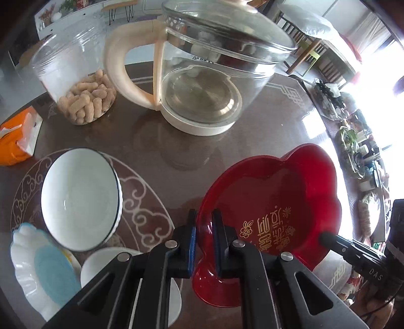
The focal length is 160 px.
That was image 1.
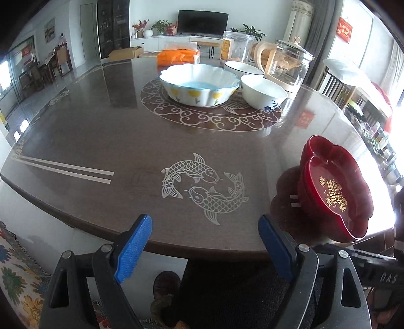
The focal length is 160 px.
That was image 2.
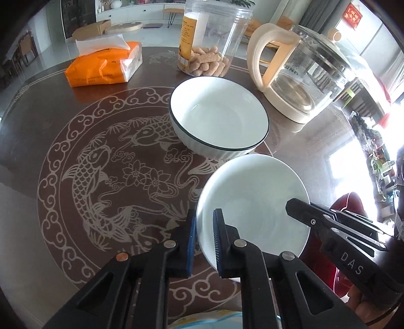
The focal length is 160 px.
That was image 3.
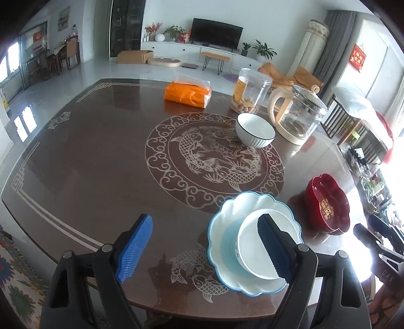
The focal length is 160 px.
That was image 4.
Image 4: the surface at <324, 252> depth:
26 cm
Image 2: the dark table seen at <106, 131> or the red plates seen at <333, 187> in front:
the red plates
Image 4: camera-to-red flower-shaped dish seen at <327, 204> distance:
32 cm
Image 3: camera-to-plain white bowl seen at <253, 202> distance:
16 cm
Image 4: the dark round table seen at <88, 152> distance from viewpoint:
30 cm
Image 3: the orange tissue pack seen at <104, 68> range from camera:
18 cm
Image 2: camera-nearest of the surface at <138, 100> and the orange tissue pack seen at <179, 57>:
the surface at <138, 100>
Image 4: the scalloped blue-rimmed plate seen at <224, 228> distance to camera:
25 cm
